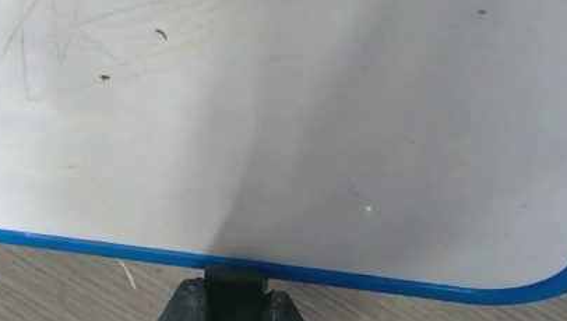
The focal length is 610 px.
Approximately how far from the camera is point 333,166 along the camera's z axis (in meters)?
0.114

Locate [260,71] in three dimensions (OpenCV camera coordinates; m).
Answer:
(-0.004, -0.014, 0.102)

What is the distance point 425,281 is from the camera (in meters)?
0.131

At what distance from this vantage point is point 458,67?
0.325 ft

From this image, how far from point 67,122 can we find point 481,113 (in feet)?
0.243

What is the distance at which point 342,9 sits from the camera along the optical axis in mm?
94

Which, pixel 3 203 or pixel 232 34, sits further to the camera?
pixel 3 203

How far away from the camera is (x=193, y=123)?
11.0cm

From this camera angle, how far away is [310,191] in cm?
11.9

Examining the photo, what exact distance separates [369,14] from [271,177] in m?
0.037

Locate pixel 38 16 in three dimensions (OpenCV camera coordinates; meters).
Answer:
(-0.040, -0.023, 0.098)

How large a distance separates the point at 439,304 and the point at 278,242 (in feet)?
0.259

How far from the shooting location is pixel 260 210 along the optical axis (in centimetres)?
12.4

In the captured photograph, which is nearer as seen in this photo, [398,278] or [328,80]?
[328,80]

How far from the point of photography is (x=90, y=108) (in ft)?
0.361

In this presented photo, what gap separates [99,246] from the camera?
138mm

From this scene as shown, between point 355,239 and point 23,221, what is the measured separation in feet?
0.248

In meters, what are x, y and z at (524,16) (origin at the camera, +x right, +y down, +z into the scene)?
(0.035, -0.021, 0.093)

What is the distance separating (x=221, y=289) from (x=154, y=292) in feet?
0.202

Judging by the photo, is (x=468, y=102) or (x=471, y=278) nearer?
(x=468, y=102)
